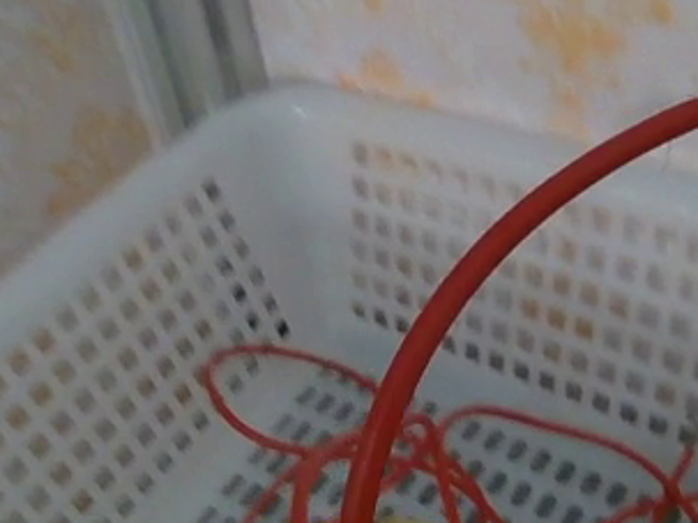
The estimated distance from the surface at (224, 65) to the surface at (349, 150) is 6.0 centimetres.
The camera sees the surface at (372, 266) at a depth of 35.9 centimetres.
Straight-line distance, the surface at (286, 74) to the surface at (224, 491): 16.1 centimetres.
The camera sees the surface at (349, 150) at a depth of 33.8 centimetres.
